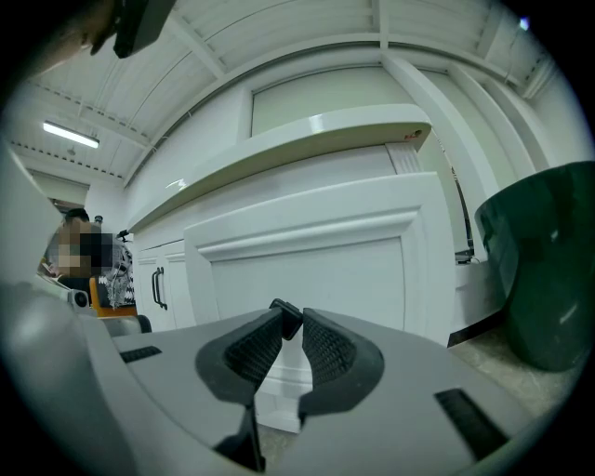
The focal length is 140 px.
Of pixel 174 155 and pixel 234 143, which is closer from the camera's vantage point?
pixel 234 143

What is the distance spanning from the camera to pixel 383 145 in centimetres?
17.4

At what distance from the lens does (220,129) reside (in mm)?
1019

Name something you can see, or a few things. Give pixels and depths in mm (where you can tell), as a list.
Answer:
- pale bench [307, 140]: 176 mm
- drawer [317, 271]: 117 mm
- green bin [548, 271]

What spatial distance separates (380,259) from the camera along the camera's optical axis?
0.106 m

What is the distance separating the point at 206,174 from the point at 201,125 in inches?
69.88

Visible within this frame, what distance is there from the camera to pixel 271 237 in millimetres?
119

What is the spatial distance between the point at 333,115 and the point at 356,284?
0.725 feet

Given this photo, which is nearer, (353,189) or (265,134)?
(353,189)

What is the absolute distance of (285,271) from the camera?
12.4 cm

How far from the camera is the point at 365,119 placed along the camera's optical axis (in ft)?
0.477

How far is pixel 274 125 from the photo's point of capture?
3.463ft

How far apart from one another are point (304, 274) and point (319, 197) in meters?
0.066

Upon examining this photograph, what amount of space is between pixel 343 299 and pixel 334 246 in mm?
47

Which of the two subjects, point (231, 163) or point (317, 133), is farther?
point (231, 163)

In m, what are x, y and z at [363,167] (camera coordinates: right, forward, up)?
(0.100, 0.183, 0.106)

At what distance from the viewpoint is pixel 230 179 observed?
24.2cm

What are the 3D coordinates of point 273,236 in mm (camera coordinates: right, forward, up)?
(-18, 119, 2)
